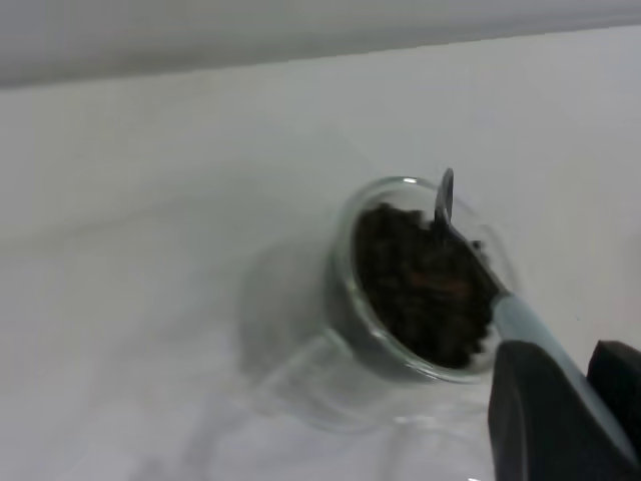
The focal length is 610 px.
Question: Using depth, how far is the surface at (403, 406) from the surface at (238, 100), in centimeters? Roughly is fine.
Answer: 19cm

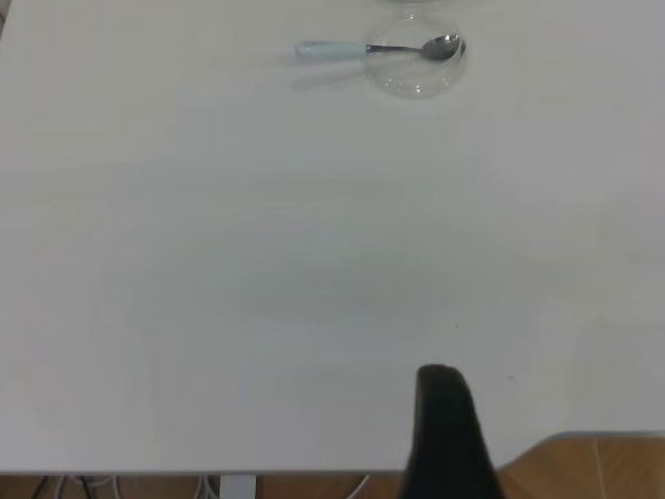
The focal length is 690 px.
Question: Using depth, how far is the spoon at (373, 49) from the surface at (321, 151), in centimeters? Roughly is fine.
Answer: 11cm

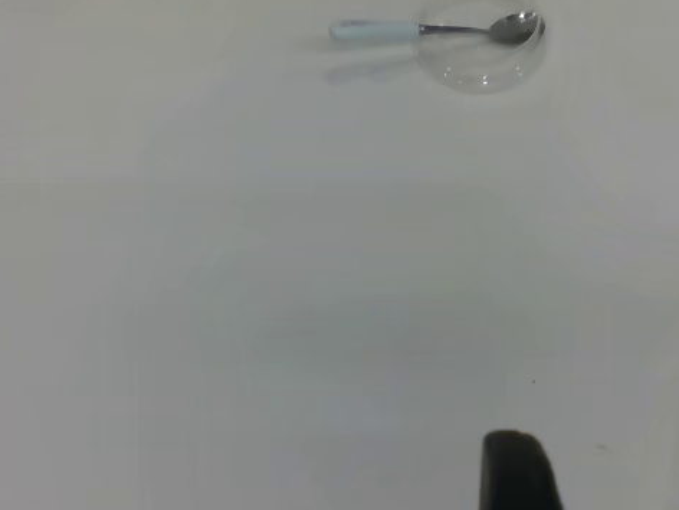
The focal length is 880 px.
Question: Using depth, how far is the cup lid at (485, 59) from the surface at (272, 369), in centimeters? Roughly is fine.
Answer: 25cm

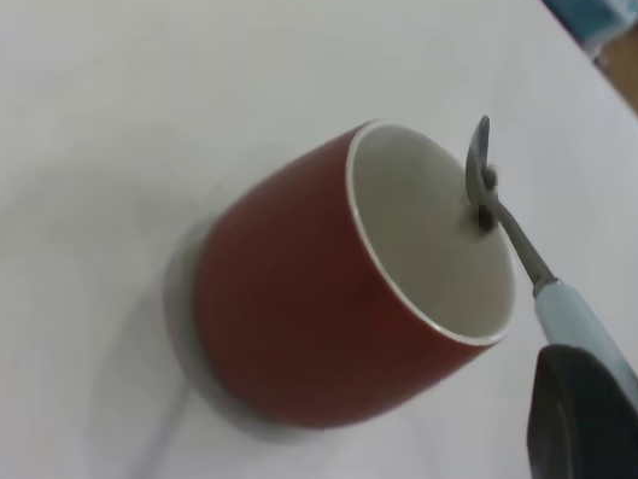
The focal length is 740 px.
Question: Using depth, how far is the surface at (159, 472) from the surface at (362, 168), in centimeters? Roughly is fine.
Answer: 12cm

